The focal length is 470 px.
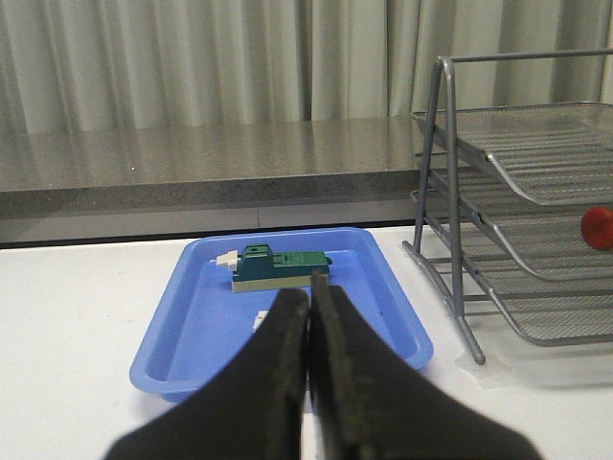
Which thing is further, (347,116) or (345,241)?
(347,116)

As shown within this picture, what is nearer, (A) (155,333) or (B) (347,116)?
(A) (155,333)

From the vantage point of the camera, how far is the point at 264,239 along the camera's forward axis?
677mm

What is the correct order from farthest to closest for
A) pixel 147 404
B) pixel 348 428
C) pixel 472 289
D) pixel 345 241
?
pixel 345 241
pixel 472 289
pixel 147 404
pixel 348 428

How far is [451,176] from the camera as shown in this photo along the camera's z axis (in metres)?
0.462

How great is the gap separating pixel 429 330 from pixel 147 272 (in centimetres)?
38.6

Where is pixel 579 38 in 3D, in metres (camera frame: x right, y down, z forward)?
(0.741, -0.462, 1.288)

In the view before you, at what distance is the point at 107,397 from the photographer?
419 mm

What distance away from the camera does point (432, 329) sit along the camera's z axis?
492 mm

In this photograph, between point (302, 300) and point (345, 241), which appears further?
point (345, 241)

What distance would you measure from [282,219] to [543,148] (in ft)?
1.288

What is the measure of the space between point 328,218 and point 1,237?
20.71 inches

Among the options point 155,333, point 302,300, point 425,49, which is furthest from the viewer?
point 425,49

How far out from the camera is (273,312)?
0.105m

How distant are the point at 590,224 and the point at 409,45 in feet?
3.120

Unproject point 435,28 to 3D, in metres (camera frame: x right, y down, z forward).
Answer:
(0.341, -0.480, 1.259)

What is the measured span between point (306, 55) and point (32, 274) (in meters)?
0.891

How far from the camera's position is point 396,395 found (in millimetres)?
71

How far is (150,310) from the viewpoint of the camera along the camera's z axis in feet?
1.822

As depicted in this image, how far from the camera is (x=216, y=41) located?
4.196 ft

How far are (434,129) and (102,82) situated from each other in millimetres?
1089

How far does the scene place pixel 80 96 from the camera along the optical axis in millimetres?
1299

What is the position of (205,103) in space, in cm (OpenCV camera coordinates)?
(-28.3, -29.1, 130.8)
